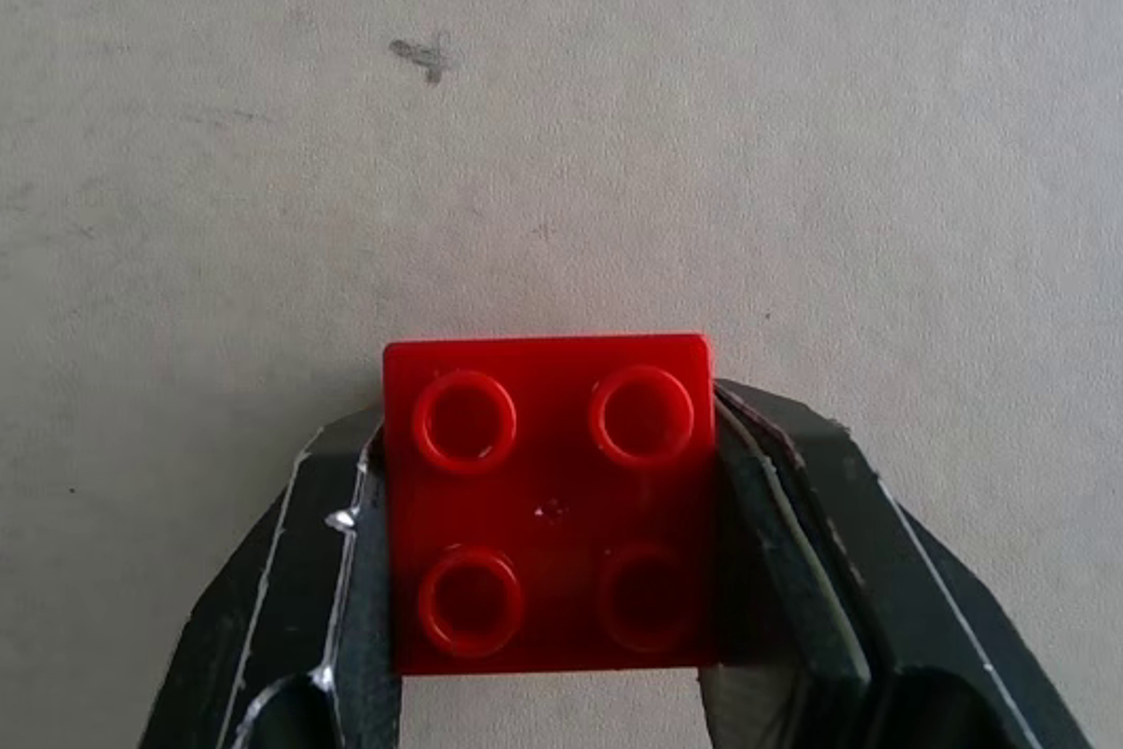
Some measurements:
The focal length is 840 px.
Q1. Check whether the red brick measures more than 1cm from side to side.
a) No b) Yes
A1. b)

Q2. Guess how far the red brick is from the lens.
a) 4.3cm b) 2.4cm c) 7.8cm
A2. c)

